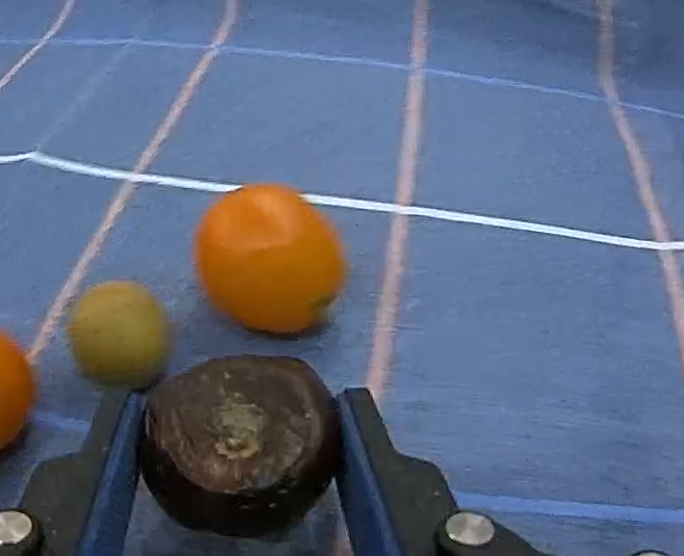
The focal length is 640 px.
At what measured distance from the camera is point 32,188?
0.199 m

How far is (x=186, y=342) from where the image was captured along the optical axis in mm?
163

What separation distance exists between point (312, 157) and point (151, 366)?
0.101 meters

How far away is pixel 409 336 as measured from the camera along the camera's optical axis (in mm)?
168

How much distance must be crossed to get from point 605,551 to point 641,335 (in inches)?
2.58

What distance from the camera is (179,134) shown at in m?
0.223

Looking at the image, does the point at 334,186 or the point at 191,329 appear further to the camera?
the point at 334,186

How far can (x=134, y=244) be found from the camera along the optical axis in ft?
0.608

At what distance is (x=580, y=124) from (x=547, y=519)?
0.164m

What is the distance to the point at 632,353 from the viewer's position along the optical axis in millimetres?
164

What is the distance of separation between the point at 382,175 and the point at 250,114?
0.192 feet

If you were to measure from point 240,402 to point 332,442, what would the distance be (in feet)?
0.058

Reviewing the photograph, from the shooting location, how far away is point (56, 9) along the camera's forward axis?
0.939 ft

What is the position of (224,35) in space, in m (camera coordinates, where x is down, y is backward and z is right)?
(-0.110, -0.273, -0.052)

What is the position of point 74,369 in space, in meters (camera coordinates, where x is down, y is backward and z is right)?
(0.025, -0.154, -0.069)

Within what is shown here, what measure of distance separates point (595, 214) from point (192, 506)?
6.34 inches

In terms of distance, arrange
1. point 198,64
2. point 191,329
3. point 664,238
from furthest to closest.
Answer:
point 198,64 > point 664,238 > point 191,329

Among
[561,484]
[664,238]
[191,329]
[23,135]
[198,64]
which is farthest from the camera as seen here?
[198,64]

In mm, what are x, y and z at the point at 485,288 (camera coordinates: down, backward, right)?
(3, -180, 41)

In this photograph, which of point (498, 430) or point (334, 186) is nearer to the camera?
point (498, 430)

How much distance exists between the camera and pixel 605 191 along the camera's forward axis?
0.212 meters

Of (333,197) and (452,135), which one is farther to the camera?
(452,135)

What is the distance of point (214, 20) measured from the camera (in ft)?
0.912
